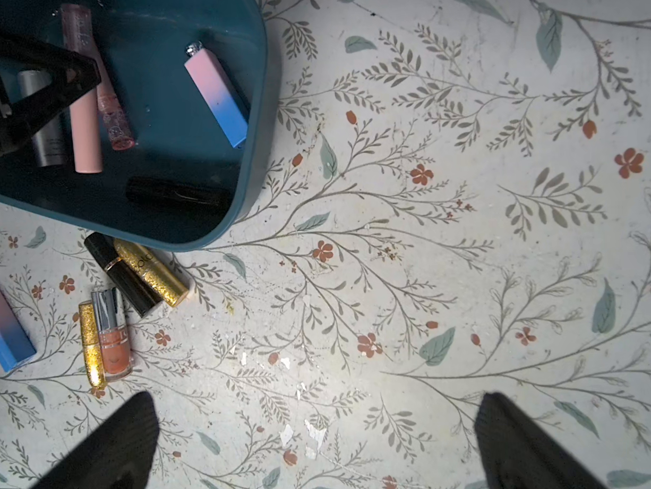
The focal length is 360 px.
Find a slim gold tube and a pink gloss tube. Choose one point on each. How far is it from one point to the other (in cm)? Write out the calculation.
Slim gold tube: at (88, 321), depth ≈ 30.9 cm
Pink gloss tube: at (78, 34), depth ≈ 27.8 cm
Difference across the image ≈ 21.7 cm
Depth difference = 30.9 − 27.8 = 3.1 cm
Total distance = √(difference across the image² + depth difference²) = √(21.7² + 3.1²) = 21.9 cm
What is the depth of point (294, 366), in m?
0.29
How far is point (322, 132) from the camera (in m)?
0.27
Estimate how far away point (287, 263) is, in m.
0.28
